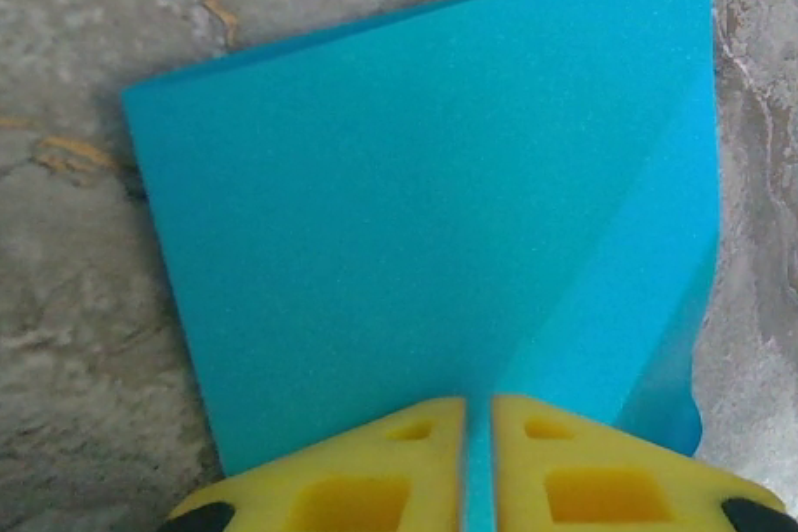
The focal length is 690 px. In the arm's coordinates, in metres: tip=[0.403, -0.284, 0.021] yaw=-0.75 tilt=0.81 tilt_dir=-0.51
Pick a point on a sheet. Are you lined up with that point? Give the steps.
Sheet: at (421, 228)
Spot straight below the gripper: (456, 422)
Offset right in the picture ≈ -0.007 m
Offset up in the picture ≈ 0.031 m
Picture right, in the arm's axes = (cos(yaw), sin(yaw)) = (cos(-0.75), sin(-0.75)) = (0.732, -0.682)
Picture up, in the arm's axes = (-sin(yaw), cos(yaw)) = (0.682, 0.732)
Move = offset right × picture right + offset up × picture up = -0.007 × (0.732, -0.682) + 0.031 × (0.682, 0.732) = (0.016, 0.027) m
Goal = tip + move = (0.403, -0.284) + (0.016, 0.027) = (0.419, -0.257) m
Length of the move = √(0.016² + 0.027²) = 0.031 m
Lined up (within 0.02 m)? 0.031 ≥ 0.02, so no
